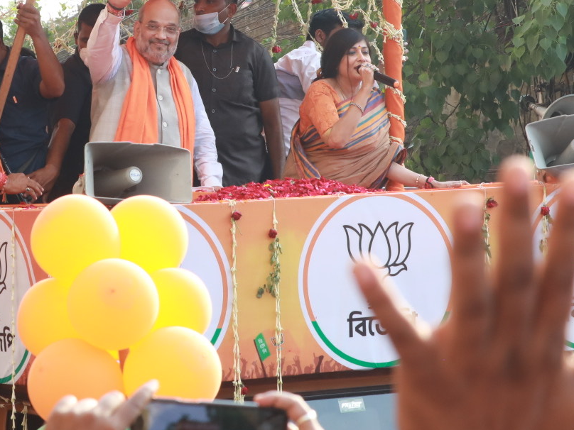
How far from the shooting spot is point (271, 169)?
8523 mm

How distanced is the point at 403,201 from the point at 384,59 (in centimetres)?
210

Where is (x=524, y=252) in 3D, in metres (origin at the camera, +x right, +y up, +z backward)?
(0.21, -0.03, -1.30)

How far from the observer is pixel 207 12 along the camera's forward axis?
826cm

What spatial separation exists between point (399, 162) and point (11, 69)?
2.20 meters

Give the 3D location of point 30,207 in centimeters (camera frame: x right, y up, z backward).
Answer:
(-105, 3, -577)

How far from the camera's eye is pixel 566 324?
53.7 inches

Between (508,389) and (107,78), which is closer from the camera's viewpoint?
(508,389)

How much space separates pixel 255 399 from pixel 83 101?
228 inches

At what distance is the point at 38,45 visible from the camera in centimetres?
727

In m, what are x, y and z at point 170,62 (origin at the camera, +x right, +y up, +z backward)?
(-0.64, 0.83, -7.69)

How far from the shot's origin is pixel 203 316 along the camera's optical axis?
15.1 ft

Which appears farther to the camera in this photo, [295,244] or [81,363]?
[295,244]

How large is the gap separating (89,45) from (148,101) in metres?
0.44

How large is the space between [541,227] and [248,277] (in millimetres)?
1388

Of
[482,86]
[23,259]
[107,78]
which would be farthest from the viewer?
[482,86]

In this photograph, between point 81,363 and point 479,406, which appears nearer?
point 479,406

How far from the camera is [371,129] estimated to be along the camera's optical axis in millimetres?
7661

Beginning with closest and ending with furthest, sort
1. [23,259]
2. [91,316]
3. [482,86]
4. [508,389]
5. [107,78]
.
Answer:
[508,389], [91,316], [23,259], [107,78], [482,86]

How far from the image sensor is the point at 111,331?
4211mm

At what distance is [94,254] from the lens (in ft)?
14.3

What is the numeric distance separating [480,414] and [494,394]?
27 mm

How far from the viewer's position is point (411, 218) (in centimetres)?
633
